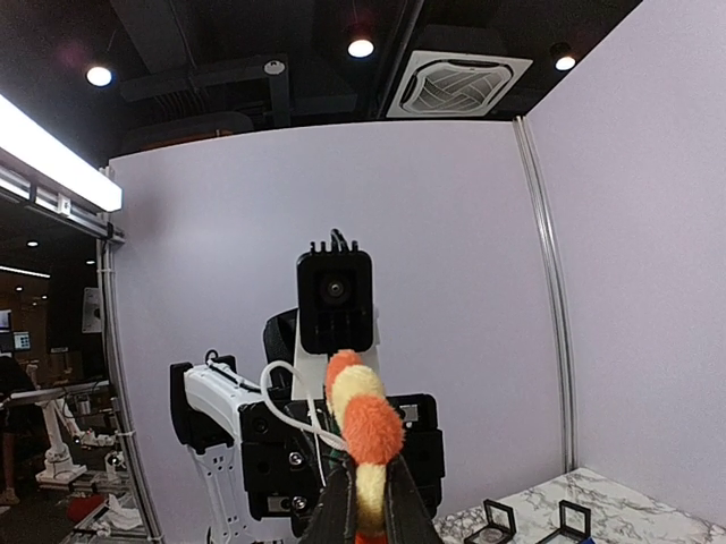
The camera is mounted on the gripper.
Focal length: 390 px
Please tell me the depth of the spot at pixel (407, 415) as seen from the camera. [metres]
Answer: ~0.190 m
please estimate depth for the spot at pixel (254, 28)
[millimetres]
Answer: ~2372 mm
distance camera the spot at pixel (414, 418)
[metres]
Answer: ~0.191 m
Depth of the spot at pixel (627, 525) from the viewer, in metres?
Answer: ~0.492 m
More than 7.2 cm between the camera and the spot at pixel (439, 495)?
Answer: Yes
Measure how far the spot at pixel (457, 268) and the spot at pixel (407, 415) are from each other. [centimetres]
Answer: ~68.7 cm
